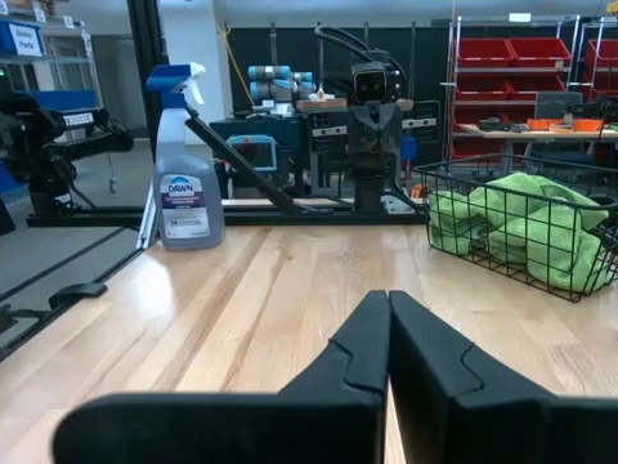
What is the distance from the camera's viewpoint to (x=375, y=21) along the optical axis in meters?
3.61

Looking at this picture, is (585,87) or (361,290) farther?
(585,87)

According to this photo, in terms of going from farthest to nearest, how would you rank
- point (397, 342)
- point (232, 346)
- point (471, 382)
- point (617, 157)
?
point (617, 157)
point (232, 346)
point (397, 342)
point (471, 382)

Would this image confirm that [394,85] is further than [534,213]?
Yes

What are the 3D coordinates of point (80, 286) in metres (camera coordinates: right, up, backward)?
(-0.287, -0.069, -0.556)

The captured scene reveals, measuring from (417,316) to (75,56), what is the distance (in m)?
4.79

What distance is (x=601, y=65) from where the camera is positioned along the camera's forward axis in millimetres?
3342

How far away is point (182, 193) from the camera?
63.7 centimetres

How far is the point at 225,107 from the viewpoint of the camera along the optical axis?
374.0 cm

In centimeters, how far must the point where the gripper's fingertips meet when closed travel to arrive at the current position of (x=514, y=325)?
37.2

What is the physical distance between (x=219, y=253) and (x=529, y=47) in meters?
3.81

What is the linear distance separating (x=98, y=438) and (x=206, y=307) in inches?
18.63

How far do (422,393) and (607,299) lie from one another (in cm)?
50.0

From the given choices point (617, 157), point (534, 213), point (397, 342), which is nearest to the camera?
point (397, 342)

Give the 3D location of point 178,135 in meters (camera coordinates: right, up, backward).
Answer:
(-0.191, 0.142, -0.639)

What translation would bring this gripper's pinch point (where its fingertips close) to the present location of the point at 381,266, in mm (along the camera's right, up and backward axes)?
(80, -28, -466)

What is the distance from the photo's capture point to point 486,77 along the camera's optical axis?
3.49 m

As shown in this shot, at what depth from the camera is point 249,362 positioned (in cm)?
39.2

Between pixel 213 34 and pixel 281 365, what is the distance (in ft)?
12.20

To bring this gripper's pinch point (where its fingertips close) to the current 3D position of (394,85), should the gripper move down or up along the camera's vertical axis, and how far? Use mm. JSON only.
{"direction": "up", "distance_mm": 227}

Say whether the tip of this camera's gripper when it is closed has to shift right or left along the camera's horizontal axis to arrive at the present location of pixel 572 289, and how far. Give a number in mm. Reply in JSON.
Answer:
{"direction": "right", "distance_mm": 286}

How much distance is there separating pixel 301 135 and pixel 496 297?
2196 millimetres

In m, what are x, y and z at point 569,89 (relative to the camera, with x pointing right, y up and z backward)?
(2.286, 1.252, -3.437)

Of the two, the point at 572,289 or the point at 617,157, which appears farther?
the point at 617,157

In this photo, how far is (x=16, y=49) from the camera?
11.588ft

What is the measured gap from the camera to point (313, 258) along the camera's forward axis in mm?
612

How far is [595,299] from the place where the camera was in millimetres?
450
